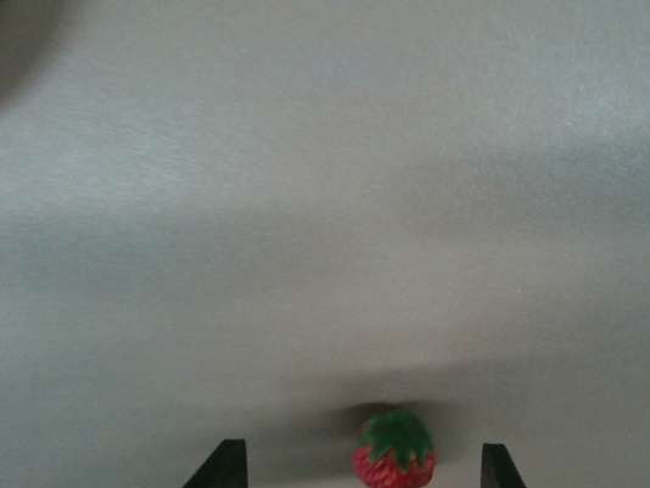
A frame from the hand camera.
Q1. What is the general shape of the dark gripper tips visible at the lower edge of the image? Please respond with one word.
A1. Angular

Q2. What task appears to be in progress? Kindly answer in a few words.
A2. Picking up a strawberry.

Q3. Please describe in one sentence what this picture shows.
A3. A red strawberry with a green leafy top lies on a plain greyish surface between two dark gripper fingertips at the bottom of the view.

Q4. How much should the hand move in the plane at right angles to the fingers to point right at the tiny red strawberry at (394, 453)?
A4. Right 0.4 inches; up 0.2 inches

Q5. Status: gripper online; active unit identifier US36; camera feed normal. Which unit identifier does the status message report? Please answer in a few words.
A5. Unit identifier US36.

